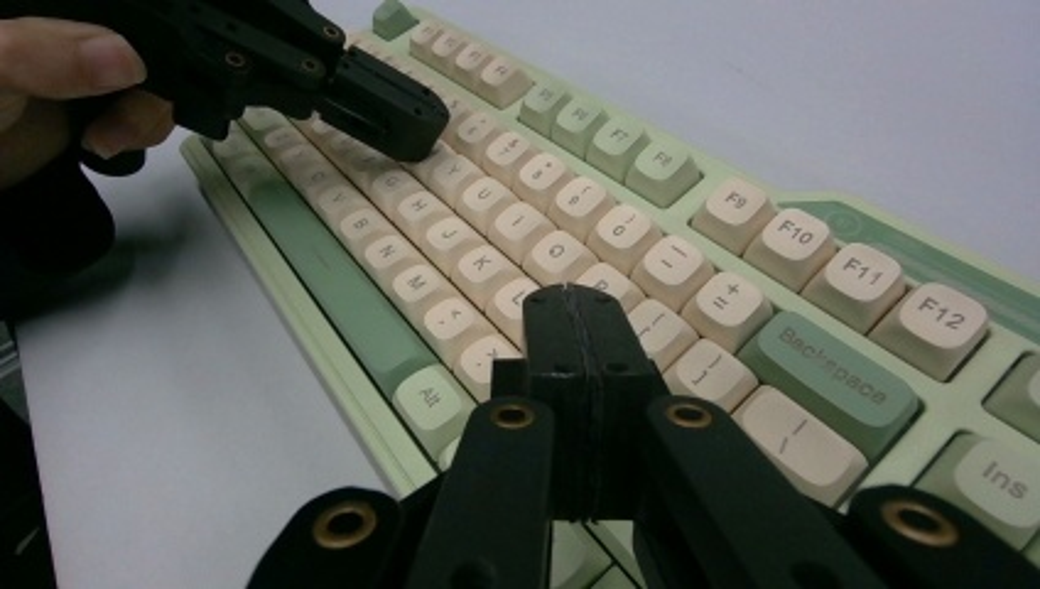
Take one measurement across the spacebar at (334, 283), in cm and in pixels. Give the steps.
Real size ≈ 1.6 cm
Edge pixels: (316, 298), (356, 266)
Size in pixels = √((356 − 316)² + (298 − 266)²) = 51 px
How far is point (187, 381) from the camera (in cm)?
19.4
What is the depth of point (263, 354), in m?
0.196
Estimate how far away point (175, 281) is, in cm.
22.8
